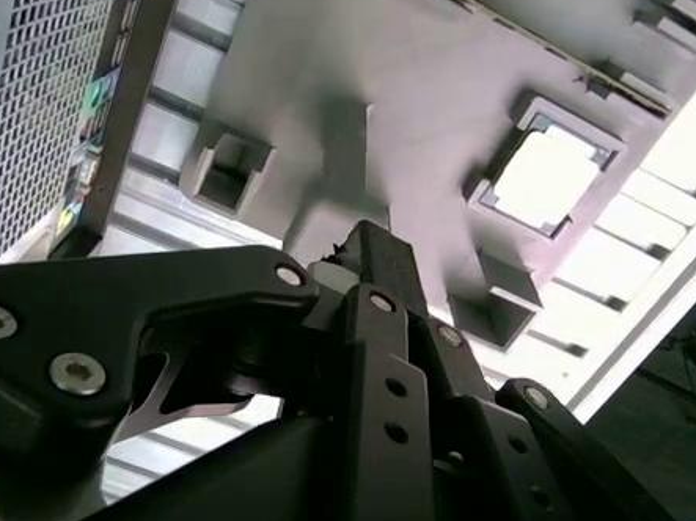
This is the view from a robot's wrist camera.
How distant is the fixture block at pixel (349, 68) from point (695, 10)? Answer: It's about 0.155 m.
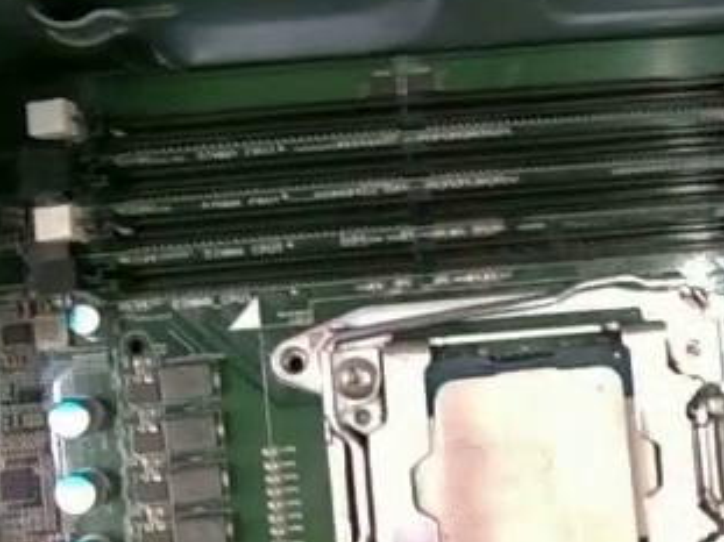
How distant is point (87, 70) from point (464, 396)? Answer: It's about 0.103 m.
